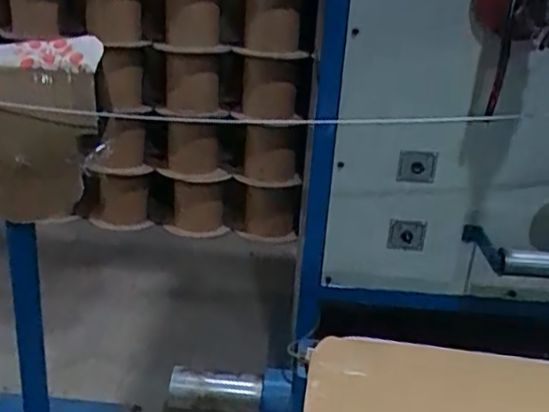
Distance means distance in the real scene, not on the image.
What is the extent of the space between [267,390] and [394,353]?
658mm

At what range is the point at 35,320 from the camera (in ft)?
4.839

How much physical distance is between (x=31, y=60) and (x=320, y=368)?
0.794 metres

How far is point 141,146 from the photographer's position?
8.425 feet

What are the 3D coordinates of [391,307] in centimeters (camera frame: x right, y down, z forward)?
(32.1, 27.8, 171.5)

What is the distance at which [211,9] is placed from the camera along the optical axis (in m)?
2.170

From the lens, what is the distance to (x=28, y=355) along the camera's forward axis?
5.062 feet

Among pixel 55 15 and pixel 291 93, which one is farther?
pixel 55 15

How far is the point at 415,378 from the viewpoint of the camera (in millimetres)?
856

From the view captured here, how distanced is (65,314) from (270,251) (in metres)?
1.100

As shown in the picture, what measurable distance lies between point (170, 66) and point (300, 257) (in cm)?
108.6

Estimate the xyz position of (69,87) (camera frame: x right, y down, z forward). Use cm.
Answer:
(-39.8, -23.0, 119.7)

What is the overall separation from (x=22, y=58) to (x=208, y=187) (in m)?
1.705

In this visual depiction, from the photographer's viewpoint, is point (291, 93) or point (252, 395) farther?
point (291, 93)

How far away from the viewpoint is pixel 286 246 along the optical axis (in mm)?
2803

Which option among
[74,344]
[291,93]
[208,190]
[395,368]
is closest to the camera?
[395,368]

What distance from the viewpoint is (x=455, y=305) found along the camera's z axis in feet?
5.353

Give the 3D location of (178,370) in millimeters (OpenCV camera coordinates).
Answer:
(-239, 410, 1543)

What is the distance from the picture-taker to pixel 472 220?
1532 mm

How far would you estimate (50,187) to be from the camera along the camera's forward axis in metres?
1.315

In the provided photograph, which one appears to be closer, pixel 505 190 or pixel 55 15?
pixel 505 190

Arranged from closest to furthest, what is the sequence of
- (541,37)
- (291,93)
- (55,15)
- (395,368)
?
(395,368) → (541,37) → (291,93) → (55,15)

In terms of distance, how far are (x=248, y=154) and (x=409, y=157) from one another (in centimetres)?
136.3
